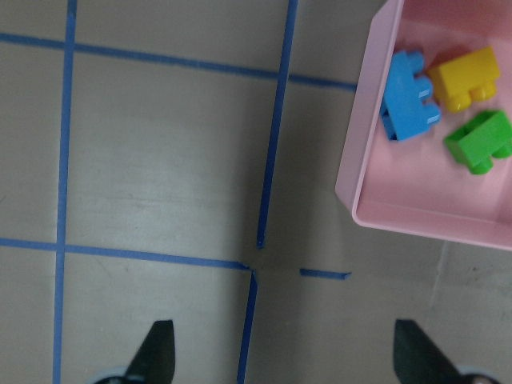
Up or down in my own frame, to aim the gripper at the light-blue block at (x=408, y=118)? up
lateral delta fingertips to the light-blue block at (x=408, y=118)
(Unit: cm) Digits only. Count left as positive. -15.5
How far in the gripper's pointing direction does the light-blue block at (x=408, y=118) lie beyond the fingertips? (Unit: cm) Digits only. 27.4
